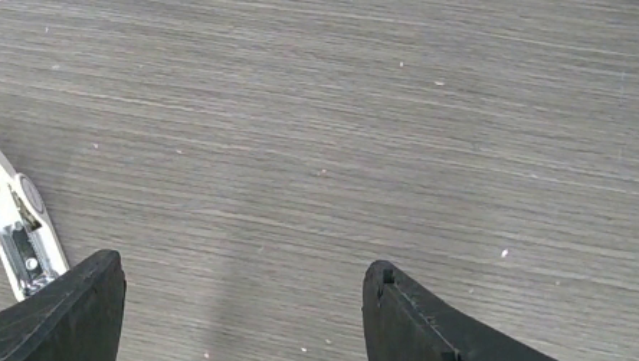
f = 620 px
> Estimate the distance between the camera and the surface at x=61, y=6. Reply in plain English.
Seen from the camera, the surface at x=61, y=6 lies at a depth of 340 mm.
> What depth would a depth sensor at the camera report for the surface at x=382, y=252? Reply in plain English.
The estimated depth of the surface at x=382, y=252 from the camera is 298 mm.
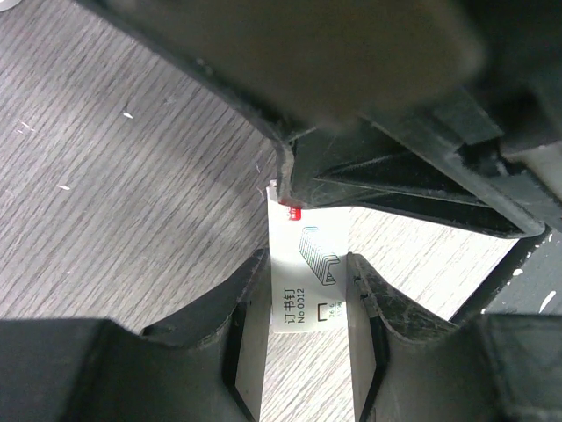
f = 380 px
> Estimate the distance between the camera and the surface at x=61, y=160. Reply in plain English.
Seen from the camera, the surface at x=61, y=160 lies at a depth of 140 mm.
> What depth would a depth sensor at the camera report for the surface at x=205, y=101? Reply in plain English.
The estimated depth of the surface at x=205, y=101 from the camera is 141 mm.
